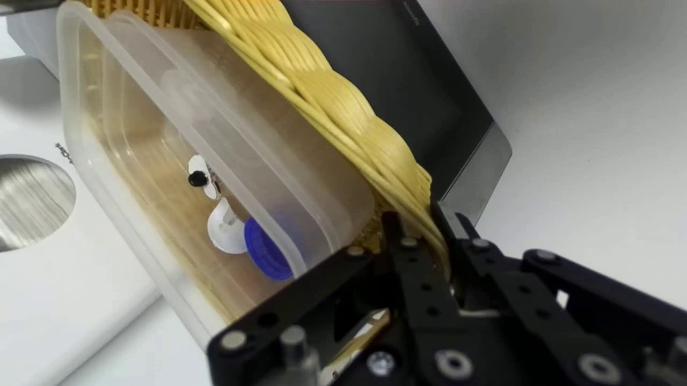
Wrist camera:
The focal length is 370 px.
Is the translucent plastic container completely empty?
No, it is not.
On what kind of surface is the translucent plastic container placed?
A plain white surface
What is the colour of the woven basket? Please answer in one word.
Yellow
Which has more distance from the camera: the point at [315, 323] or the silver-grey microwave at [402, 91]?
The silver-grey microwave at [402, 91] is deeper.
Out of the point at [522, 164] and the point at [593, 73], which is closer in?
The point at [593, 73], by the look of it.
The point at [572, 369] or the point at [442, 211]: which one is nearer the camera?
The point at [572, 369] is in front.
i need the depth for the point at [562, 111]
Somewhere near 0.394 m.
